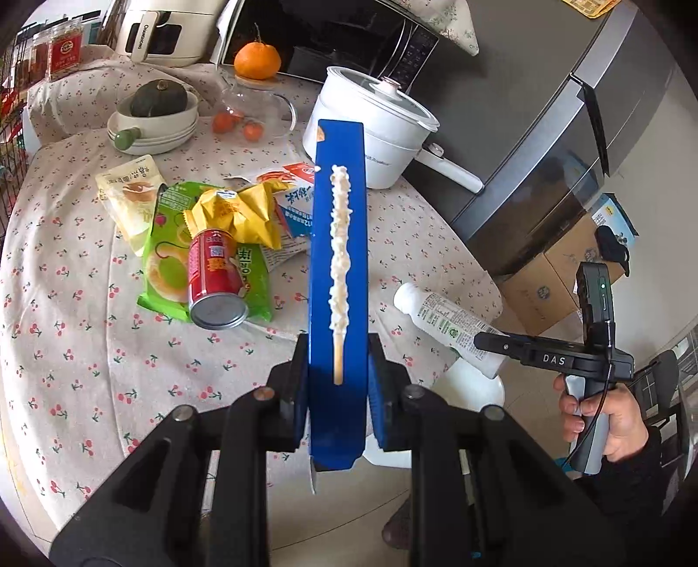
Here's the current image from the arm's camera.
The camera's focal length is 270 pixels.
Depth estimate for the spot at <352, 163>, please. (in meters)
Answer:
The depth is 0.118 m.
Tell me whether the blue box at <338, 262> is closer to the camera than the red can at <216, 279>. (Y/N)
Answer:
Y
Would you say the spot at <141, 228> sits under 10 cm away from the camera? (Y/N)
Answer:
N
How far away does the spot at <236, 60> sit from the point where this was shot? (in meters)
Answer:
Looks like 0.314 m.
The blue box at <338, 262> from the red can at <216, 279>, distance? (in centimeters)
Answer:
13.2 cm or so.
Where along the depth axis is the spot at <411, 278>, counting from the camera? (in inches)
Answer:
Maybe 15.8 in.
